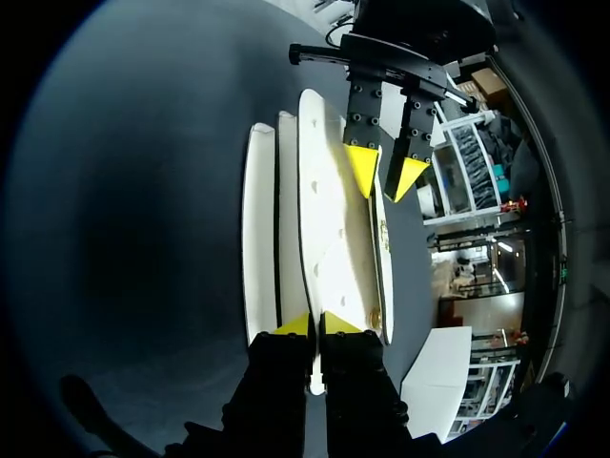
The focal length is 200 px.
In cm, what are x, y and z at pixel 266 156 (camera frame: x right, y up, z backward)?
(-4.0, 6.4, -15.0)

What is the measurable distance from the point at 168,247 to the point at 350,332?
111mm

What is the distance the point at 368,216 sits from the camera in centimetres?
15.9

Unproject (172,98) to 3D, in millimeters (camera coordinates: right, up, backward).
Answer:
(-110, 106, -98)

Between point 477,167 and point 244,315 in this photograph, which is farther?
point 477,167

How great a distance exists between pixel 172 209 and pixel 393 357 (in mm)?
379

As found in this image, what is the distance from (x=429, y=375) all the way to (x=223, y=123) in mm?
539

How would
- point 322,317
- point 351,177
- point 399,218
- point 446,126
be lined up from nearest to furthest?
point 322,317
point 351,177
point 399,218
point 446,126

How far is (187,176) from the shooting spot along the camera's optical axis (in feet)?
0.361

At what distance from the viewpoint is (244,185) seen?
140 mm

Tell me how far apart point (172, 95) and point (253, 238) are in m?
0.135

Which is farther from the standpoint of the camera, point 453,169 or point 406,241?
point 453,169

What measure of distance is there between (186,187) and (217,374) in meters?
0.126

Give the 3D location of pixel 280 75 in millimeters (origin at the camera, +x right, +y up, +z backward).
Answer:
(-44, 202, -192)

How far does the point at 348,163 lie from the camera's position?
0.154 metres

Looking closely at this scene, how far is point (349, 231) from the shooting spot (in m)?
0.142

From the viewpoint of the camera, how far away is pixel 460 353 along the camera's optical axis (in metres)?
0.340

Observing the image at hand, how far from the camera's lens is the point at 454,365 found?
1.001 feet

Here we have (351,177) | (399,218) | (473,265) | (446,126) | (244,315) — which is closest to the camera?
(244,315)

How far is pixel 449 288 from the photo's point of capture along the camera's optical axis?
3384mm

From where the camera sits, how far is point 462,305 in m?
3.093

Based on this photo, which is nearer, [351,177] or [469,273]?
[351,177]

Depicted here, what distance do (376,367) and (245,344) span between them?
0.099 metres
